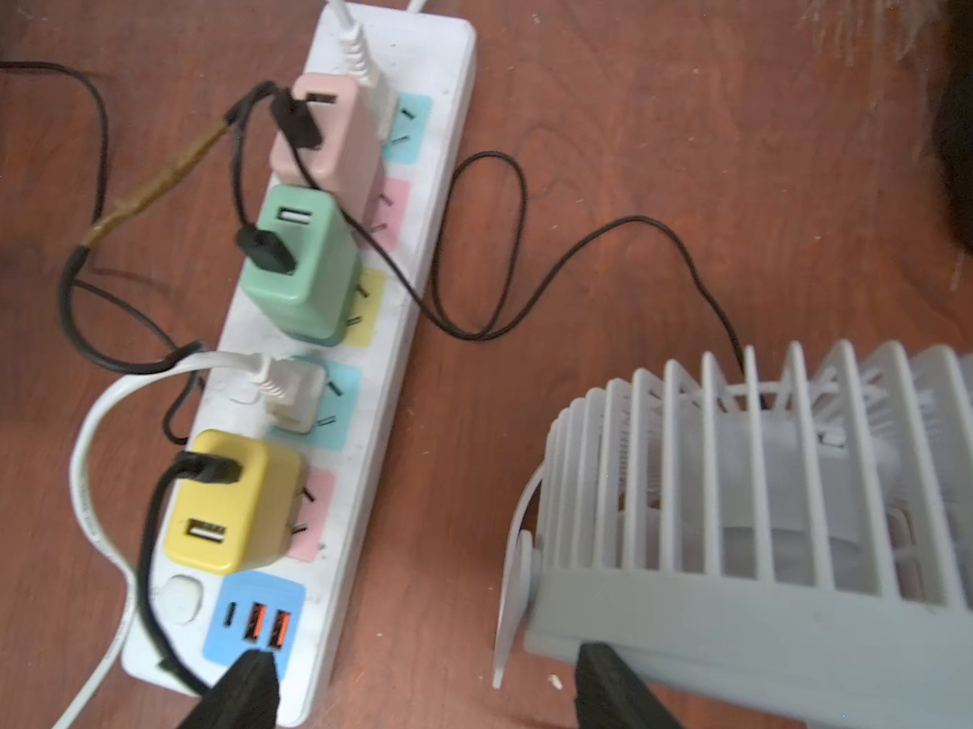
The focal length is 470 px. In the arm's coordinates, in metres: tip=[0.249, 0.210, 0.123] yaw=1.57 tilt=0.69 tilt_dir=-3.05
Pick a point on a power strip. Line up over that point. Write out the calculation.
Power strip: at (421, 44)
Where the gripper would land: (457, 598)
Offset right in the picture: about -0.016 m
Offset up in the picture: about 0.237 m
Picture right, in the arm's axes = (cos(yaw), sin(yaw)) = (cos(1.57), sin(1.57)) = (0.001, 1.000)
Picture up, in the arm's axes = (-sin(yaw), cos(yaw)) = (-1.000, 0.001)
Move = offset right * picture right + offset up * picture up = -0.016 * (0.001, 1.000) + 0.237 * (-1.000, 0.001) = (-0.237, -0.016) m
Goal = tip + move = (0.249, 0.210) + (-0.237, -0.016) = (0.012, 0.194) m
Distance to move = sqrt((-0.237)^2 + (-0.016)^2) = 0.238 m
Lined up before moving (within 0.02 m)? 0.238 >= 0.02, so no
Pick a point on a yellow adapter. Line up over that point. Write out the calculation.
Yellow adapter: at (229, 530)
Where the gripper would land: (457, 598)
Offset right in the picture: about -0.067 m
Offset up in the picture: about 0.026 m
Picture right, in the arm's axes = (cos(yaw), sin(yaw)) = (cos(1.57), sin(1.57)) = (0.001, 1.000)
Picture up, in the arm's axes = (-sin(yaw), cos(yaw)) = (-1.000, 0.001)
Move = offset right * picture right + offset up * picture up = -0.067 * (0.001, 1.000) + 0.026 * (-1.000, 0.001) = (-0.026, -0.067) m
Goal = tip + move = (0.249, 0.210) + (-0.026, -0.067) = (0.223, 0.143) m
Distance to move = sqrt((-0.026)^2 + (-0.067)^2) = 0.072 m
Lined up before moving (within 0.02 m)? 0.072 >= 0.02, so no
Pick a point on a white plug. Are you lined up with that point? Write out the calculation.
White plug: at (290, 381)
Where the gripper would land: (457, 598)
Offset right in the picture: about -0.059 m
Offset up in the picture: about 0.075 m
Picture right, in the arm's axes = (cos(yaw), sin(yaw)) = (cos(1.57), sin(1.57)) = (0.001, 1.000)
Picture up, in the arm's axes = (-sin(yaw), cos(yaw)) = (-1.000, 0.001)
Move = offset right * picture right + offset up * picture up = -0.059 * (0.001, 1.000) + 0.075 * (-1.000, 0.001) = (-0.075, -0.059) m
Goal = tip + move = (0.249, 0.210) + (-0.075, -0.059) = (0.174, 0.151) m
Distance to move = sqrt((-0.075)^2 + (-0.059)^2) = 0.095 m
Lined up (within 0.02 m)? 0.095 >= 0.02, so no
